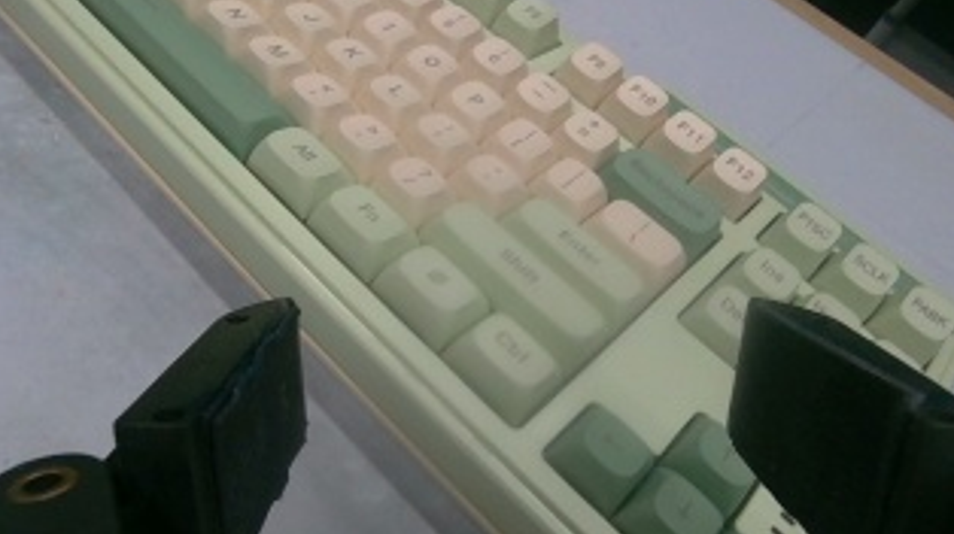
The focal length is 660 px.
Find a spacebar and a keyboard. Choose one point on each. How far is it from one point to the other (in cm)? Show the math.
Spacebar: at (205, 80), depth ~ 16.7 cm
Keyboard: at (518, 226), depth ~ 16.8 cm
Difference in the image plane ~ 8.8 cm
Depth difference = 16.8 - 16.7 = 0.1 cm
Straight-line distance = sqrt(difference in the image plane**2 + depth difference**2) = sqrt(8.8**2 + 0.1**2) = 8.8 cm
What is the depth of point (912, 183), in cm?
30.9
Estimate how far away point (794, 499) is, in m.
0.087
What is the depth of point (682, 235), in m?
0.181
